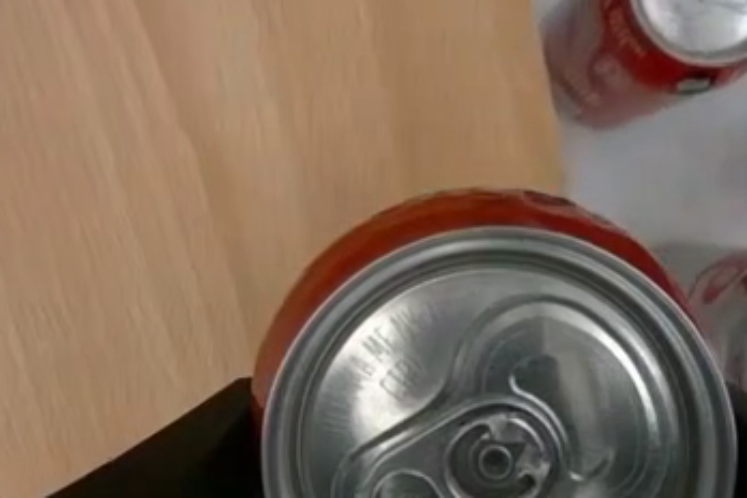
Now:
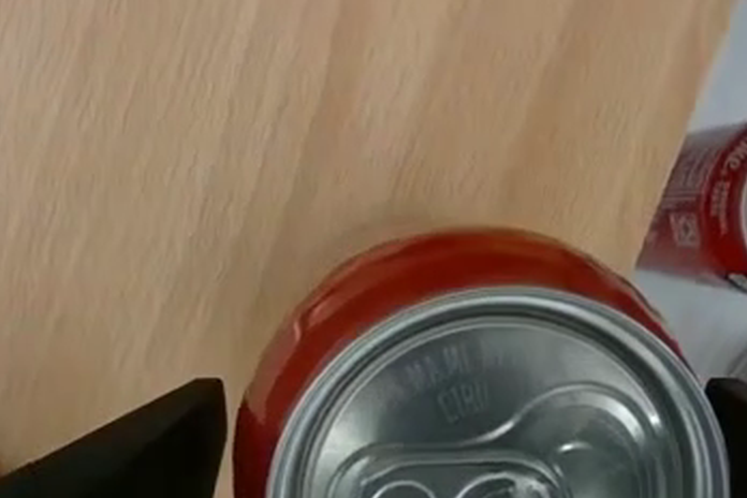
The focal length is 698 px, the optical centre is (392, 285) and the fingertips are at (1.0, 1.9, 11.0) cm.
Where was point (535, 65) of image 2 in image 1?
[362, 33]
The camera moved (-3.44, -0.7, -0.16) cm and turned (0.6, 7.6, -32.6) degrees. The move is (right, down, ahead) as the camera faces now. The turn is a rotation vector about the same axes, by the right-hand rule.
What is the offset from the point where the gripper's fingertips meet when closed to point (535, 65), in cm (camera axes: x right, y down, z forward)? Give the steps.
Same point in image 1: (362, 33)
Lens distortion: small
Without the rotation = (362, 33) rotated by (-0.6, -7.6, 32.6) degrees = (413, 39)
Disparity in x = 413 - 535 = -122 px
Pixels from centre = 413 - 392 = 21 px
Depth = (focal length × move right - pixels from centre × move ahead) / disparity = (698 × (-3.44) - 21 × (-0.16)) / (-122) = (-2401.12 - (-3.36)) / (-122) = -2397.76 / (-122) = 19.7 cm
Right of the camera = (x - centre x) × depth / focal length = (535 - 392) × 19.7 / 698 = 4.0 cm
Down from the camera = (y - centre y) × depth / focal length = (65 - 285) × 19.7 / 698 = -6.2 cm
From the fingertips = (right, down, depth) - fingertips = (4.0, -6.2, 19.7) - (1.0, 1.9, 11.0) = (3.0, -8.1, 8.7) cm
Between the fingers? no
